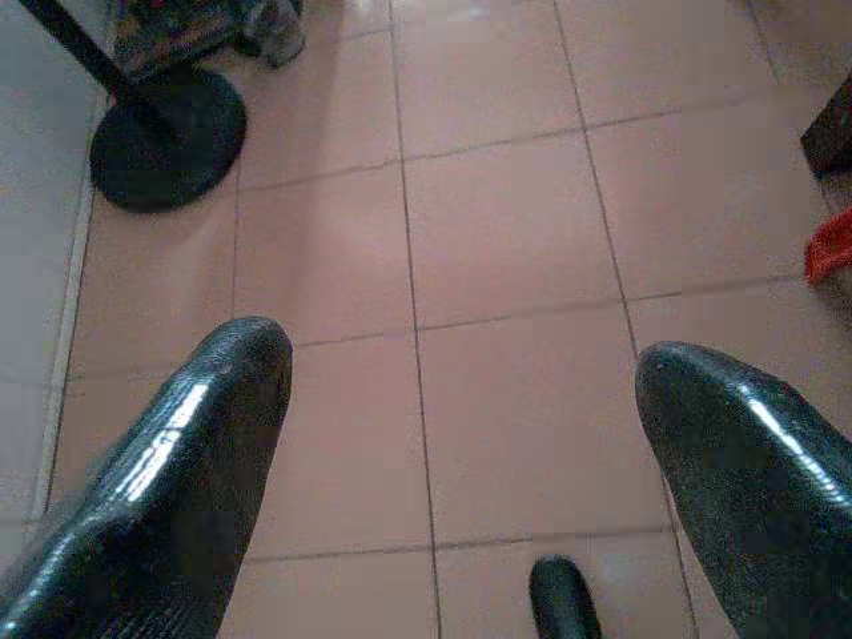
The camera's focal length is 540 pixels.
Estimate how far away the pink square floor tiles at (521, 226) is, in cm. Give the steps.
Actual size ≈ 28.6 cm
Endpoints: (412, 247), (598, 213)
Apparent size = √((598 − 412)² + (247 − 213)²) = 189 px
Distance from the camera = focal length × actual size ÷ apparent size = 540 × 28.6 ÷ 189 = 81.7 cm
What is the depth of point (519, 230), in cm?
82.0
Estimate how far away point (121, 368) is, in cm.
86.7
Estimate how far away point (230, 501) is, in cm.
7.2
